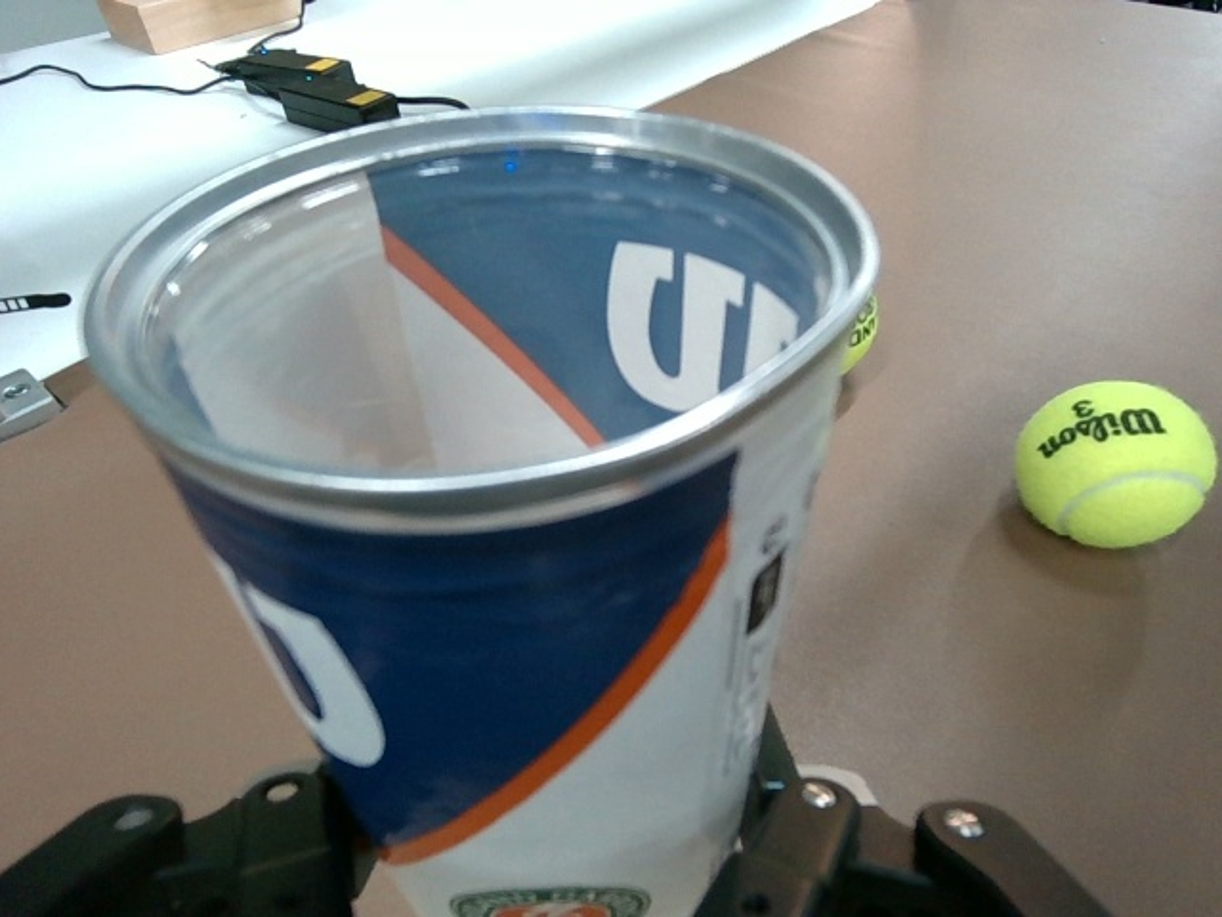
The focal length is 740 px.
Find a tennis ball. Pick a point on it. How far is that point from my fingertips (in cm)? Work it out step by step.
Where the fingertips would meet: pixel (570, 746), depth ≈ 16.4 cm
Tennis ball: pixel (1114, 459), depth ≈ 26.9 cm
Forward = object depth − fingertip depth = 26.9 − 16.4 = 10.5 cm
Right of the fingertips ≈ 19.3 cm
Down from the fingertips ≈ -6.5 cm
Total distance = √(forward² + right² + down²) = √(10.5² + 19.3² + (-6.5)²) = 22.9 cm
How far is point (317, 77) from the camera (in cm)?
63.8
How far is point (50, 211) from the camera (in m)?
0.525
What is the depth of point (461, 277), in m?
0.126
